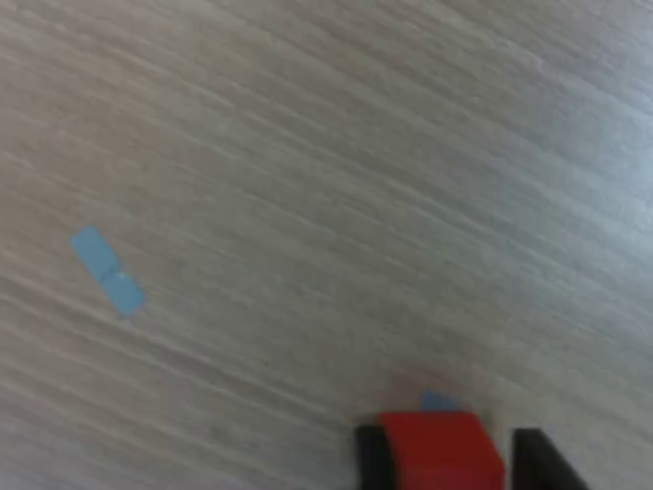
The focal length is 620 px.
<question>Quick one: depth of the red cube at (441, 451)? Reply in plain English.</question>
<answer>It's 5.7 inches away.</answer>
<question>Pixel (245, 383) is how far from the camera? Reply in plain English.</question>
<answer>About 6.4 inches from the camera.</answer>
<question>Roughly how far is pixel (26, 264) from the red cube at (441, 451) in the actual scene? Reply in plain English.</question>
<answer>Straight line: 4.3 inches.</answer>
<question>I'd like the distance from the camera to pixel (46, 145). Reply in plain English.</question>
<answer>It's roughly 5.9 inches from the lens.</answer>
